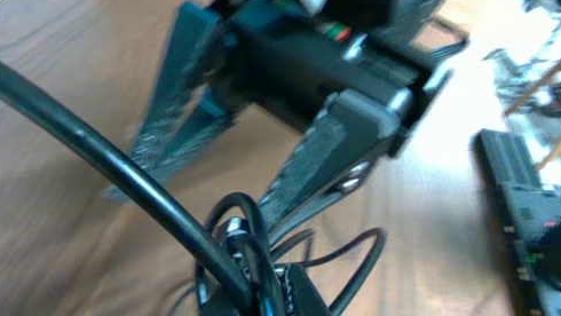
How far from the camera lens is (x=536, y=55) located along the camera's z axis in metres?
2.336

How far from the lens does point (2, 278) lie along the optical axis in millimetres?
299

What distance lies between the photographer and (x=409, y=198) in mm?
432

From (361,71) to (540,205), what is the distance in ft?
1.314

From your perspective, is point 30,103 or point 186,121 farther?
point 186,121

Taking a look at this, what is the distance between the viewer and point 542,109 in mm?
1960

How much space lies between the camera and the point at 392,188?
43.9 cm

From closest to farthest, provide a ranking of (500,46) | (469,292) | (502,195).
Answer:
(469,292) < (502,195) < (500,46)

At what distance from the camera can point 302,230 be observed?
0.374m

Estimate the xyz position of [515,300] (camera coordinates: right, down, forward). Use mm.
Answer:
(229, 139, 366)

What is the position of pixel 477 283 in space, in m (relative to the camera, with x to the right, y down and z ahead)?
(0.196, 0.124, 0.373)

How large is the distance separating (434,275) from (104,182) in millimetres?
345

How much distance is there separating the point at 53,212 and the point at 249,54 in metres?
0.294

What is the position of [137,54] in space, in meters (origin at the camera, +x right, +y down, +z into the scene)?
(-0.206, -0.150, 0.529)

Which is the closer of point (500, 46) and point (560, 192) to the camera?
point (560, 192)

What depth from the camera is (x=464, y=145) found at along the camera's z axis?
51.3 centimetres

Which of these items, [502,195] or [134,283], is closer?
[134,283]

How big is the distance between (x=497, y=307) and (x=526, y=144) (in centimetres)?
24.8

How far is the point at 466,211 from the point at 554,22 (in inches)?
110.37

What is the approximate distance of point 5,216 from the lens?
334 millimetres

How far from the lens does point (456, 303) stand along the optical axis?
354 millimetres

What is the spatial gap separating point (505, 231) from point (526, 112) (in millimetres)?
1938

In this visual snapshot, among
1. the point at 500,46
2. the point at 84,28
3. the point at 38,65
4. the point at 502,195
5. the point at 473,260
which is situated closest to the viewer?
the point at 473,260
